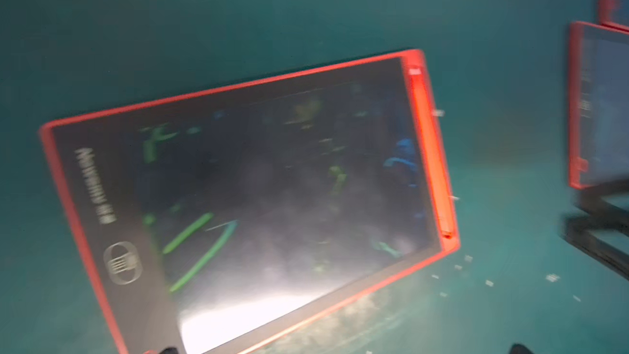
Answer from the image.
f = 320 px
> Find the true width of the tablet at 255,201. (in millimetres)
142
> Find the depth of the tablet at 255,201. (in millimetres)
191
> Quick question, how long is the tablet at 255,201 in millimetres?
225
